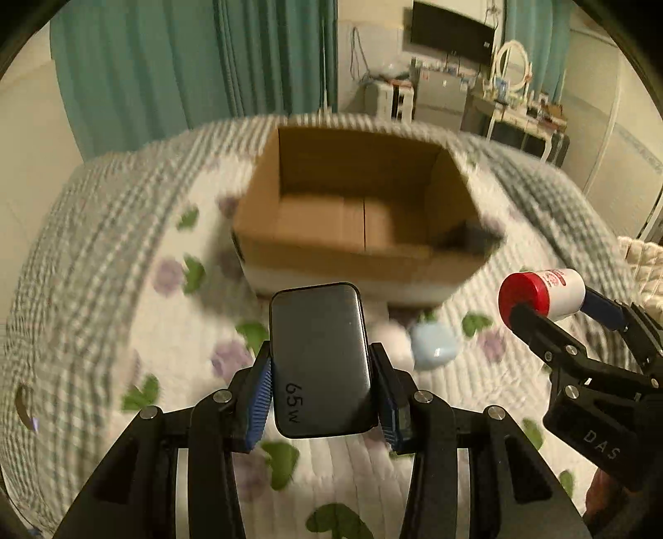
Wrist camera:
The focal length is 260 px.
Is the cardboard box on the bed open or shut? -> The cardboard box is open at the top.
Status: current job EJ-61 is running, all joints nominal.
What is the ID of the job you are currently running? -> The current job ID is EJ-61.
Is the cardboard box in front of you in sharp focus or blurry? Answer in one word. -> Blurry
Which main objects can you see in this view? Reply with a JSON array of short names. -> ["cardboard box", "dark rectangular device marked 65W", "white bottle with red cap", "pale blue rounded object", "floral quilted bedding", "teal curtains", "wall-mounted screen", "oval mirror", "black gripper arms"]
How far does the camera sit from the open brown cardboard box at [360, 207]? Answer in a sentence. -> From the lens, the open brown cardboard box at [360, 207] is about 34.4 cm away.
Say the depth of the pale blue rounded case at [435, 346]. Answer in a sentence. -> The distance from the camera to the pale blue rounded case at [435, 346] comes out to 22.6 cm.
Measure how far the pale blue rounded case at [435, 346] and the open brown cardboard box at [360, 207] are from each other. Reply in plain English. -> Straight-line distance, the pale blue rounded case at [435, 346] to the open brown cardboard box at [360, 207]: 21.2 cm.
